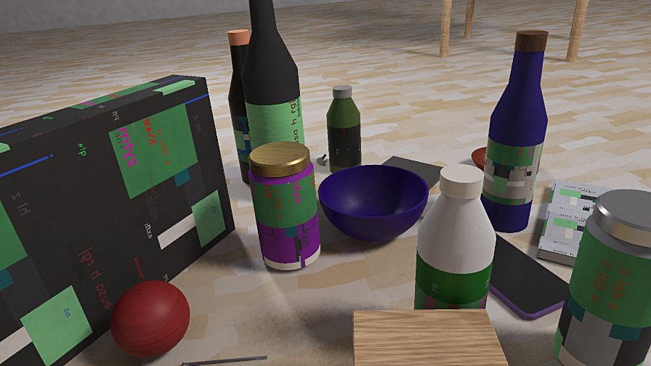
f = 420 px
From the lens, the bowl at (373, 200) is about 578 mm away.
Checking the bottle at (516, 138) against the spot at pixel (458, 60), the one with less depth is the bottle at (516, 138).
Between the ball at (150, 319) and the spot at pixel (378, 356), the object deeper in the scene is the ball at (150, 319).
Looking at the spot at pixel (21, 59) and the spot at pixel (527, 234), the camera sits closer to the spot at pixel (527, 234).
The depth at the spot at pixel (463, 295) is 315 mm.
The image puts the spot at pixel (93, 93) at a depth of 1280 mm.
